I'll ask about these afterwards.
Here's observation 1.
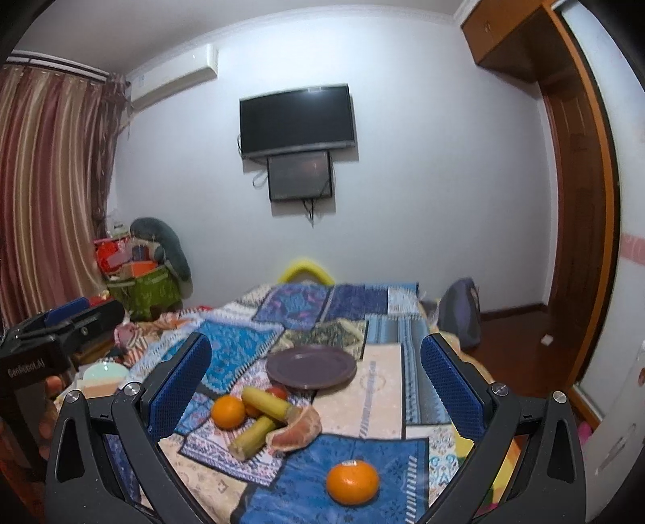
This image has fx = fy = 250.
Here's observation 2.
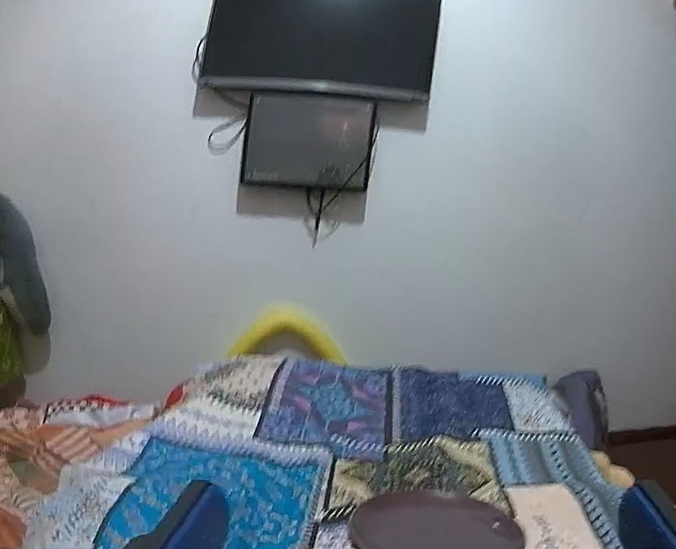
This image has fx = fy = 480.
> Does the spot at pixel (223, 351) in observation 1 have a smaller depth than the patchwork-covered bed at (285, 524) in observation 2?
nope
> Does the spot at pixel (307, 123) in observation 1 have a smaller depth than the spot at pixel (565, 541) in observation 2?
nope
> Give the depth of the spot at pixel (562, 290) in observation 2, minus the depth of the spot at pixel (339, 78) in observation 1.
0.32 m
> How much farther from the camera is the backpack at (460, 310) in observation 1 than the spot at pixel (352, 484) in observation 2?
0.76 m
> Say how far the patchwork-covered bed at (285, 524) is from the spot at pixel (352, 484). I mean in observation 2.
0.13 m
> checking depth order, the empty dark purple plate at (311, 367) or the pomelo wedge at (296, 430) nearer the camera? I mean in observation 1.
the pomelo wedge
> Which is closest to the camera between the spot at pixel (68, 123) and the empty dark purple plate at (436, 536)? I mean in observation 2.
the empty dark purple plate at (436, 536)
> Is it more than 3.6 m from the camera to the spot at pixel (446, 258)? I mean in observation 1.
nope
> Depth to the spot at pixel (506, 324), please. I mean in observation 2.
1.64 m
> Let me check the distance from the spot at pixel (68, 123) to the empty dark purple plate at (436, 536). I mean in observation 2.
1.64 m
